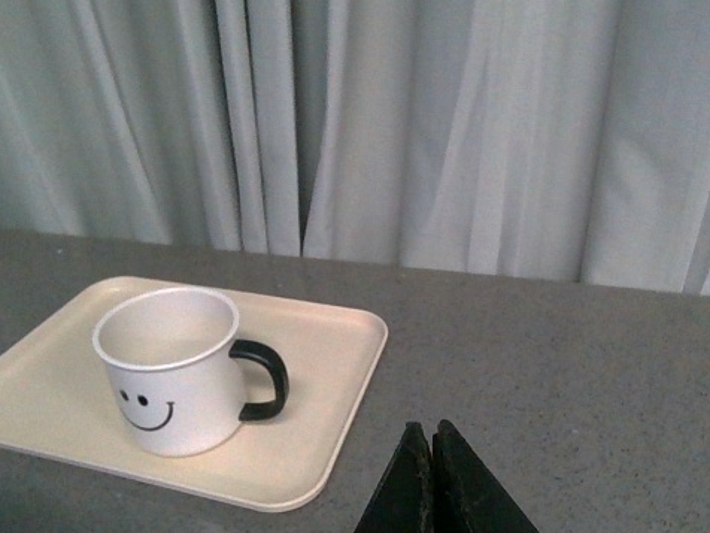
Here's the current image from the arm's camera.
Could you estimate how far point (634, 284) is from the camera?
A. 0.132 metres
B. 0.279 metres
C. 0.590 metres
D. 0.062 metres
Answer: C.
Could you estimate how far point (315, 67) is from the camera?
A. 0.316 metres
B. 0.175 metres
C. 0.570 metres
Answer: C.
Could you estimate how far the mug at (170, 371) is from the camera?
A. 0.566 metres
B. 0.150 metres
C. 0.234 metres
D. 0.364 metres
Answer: D.
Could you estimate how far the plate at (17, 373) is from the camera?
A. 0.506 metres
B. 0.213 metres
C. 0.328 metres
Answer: A.
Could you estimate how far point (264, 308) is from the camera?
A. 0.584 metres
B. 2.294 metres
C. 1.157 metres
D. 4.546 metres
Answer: A.
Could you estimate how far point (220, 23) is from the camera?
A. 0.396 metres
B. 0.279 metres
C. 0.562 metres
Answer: C.
